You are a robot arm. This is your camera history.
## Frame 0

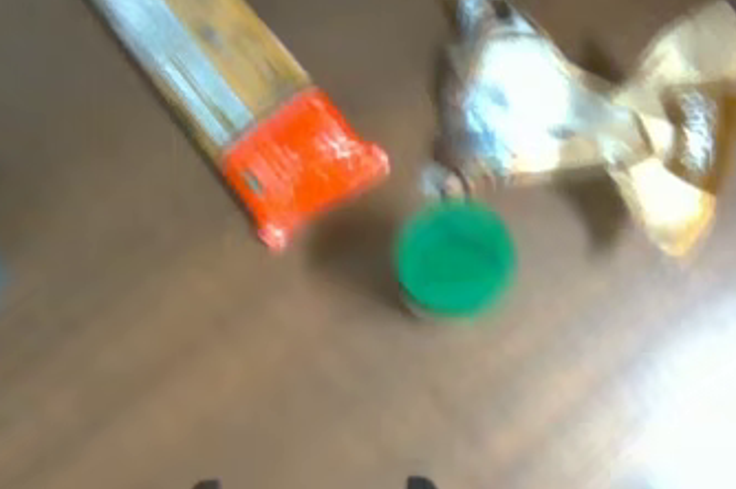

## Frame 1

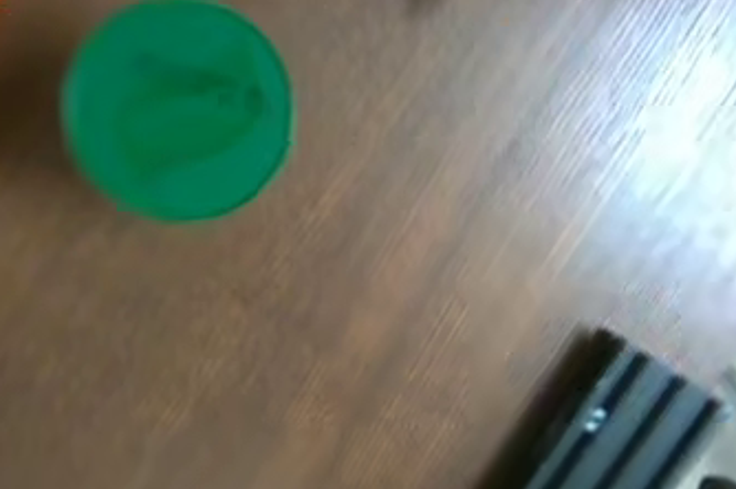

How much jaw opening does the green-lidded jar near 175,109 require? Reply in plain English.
To fit around the green-lidded jar near 175,109, the fingers should spread 0.064 meters.
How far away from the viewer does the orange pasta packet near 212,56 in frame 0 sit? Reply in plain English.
Looking through the camera, the orange pasta packet near 212,56 in frame 0 is about 0.499 meters away.
